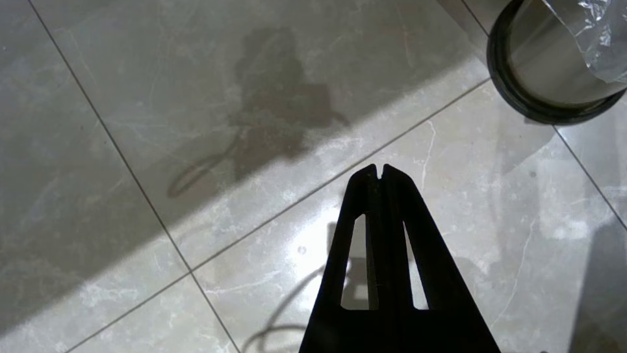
Q1. What is the direct line distance between point (316, 241) and point (605, 148) (cm)? Return JSON.
A1. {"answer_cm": 48.5}

Q2. Distance of point (26, 90) from the lens (cm)? Return JSON.
A2. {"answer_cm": 75.6}

Q3. Estimate depth: point (316, 241). Give it in cm. Return JSON.
A3. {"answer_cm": 66.5}

Q4. How far into the scene is point (275, 94), counting from the camera (cm)? Return JSON.
A4. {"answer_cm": 71.4}

Q5. Point (110, 266) — depth (cm)? Return JSON.
A5. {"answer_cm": 69.2}

Q6. what depth is point (15, 130) at
Give it in cm. Return JSON.
A6. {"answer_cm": 74.6}

Q7. What is the direct line distance between point (23, 250) and point (26, 90) (cm)? Return JSON.
A7. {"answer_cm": 26.9}

